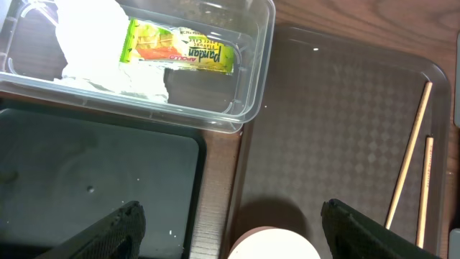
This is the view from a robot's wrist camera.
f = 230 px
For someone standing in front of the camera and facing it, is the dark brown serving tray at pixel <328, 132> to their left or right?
left
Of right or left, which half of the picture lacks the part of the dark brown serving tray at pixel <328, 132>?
left
